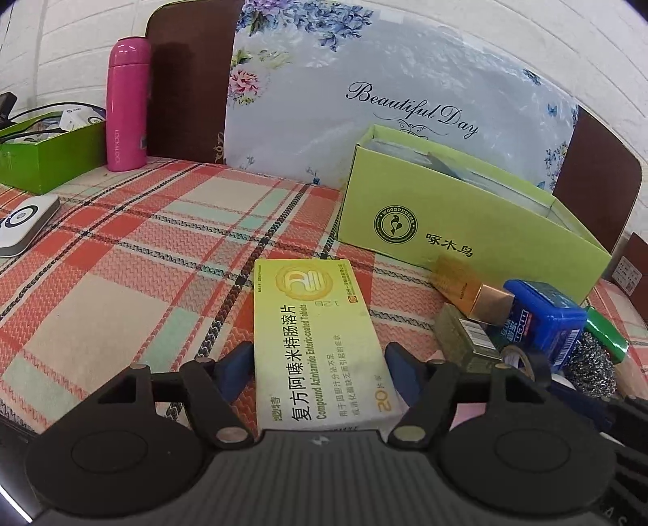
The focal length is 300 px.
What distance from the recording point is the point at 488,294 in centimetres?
16.8

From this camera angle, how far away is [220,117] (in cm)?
35.9

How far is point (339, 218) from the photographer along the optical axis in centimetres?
25.6

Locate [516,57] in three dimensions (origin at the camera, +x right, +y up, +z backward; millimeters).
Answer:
(270, 297, -264)

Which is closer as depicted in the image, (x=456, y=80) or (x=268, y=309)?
(x=268, y=309)

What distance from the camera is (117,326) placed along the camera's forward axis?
0.149 metres

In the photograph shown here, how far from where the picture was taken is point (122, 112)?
29.8 cm

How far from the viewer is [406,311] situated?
0.213 meters

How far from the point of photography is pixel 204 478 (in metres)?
0.045

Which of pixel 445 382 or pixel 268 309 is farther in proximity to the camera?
pixel 268 309

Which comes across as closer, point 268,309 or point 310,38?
point 268,309

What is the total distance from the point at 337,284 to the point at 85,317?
6.37 inches

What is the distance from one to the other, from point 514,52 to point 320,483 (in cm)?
48.3

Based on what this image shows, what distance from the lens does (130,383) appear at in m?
0.079

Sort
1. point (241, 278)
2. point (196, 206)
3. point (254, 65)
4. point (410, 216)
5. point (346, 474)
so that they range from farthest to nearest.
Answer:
point (254, 65), point (196, 206), point (410, 216), point (241, 278), point (346, 474)

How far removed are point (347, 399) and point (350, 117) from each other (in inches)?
13.19

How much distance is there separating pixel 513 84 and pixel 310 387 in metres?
0.417

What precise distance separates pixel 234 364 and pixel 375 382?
2.44 inches

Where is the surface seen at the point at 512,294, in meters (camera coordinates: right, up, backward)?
(0.126, -0.014, -0.168)

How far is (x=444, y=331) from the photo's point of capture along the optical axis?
7.38 inches

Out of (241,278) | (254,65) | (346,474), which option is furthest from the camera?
(254,65)

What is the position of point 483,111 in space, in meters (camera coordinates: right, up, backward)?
(0.210, 0.208, -0.302)

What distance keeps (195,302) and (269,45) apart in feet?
1.067
